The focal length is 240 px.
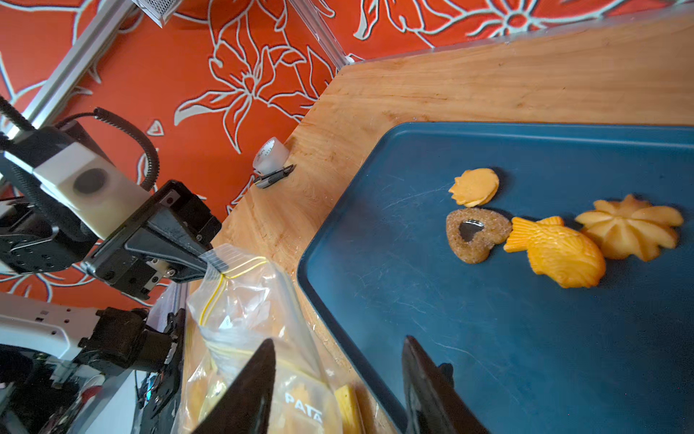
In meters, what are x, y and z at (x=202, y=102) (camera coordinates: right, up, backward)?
(-0.355, 0.265, -0.634)

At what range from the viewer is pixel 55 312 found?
387 mm

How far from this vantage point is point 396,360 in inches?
8.44

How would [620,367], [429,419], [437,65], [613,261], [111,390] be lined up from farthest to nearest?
[111,390], [437,65], [613,261], [620,367], [429,419]

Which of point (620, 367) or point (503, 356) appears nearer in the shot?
point (620, 367)

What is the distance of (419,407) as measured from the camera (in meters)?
0.079

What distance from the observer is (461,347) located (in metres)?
0.188

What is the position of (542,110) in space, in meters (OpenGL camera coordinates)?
(0.205, 0.095, -0.245)

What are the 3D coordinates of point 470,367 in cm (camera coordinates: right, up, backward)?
(9.7, -10.7, -17.8)

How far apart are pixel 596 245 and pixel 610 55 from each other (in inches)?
7.54

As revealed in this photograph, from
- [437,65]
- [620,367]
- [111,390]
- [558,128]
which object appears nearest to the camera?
[620,367]

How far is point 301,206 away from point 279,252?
0.299 feet

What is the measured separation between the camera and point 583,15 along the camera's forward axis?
284 millimetres

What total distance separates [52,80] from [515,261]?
2.703 ft

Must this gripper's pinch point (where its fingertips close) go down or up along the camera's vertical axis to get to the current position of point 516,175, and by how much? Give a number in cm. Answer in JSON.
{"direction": "up", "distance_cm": 8.2}

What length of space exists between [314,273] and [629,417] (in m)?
0.285

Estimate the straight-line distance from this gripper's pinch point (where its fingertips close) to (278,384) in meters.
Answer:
0.122

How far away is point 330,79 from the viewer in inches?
30.16

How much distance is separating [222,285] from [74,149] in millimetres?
152

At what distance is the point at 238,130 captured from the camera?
692 mm

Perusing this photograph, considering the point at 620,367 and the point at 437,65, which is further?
the point at 437,65

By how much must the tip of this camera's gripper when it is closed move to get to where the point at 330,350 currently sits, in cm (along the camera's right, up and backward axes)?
(-1.0, -9.2, -17.2)

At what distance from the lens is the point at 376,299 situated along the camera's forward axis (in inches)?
10.11

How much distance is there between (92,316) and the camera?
0.413m

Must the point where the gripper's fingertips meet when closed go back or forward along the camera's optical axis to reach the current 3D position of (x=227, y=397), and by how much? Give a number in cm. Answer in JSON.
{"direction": "back", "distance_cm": 2.9}

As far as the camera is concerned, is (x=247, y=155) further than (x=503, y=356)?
Yes

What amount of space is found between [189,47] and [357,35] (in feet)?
1.347
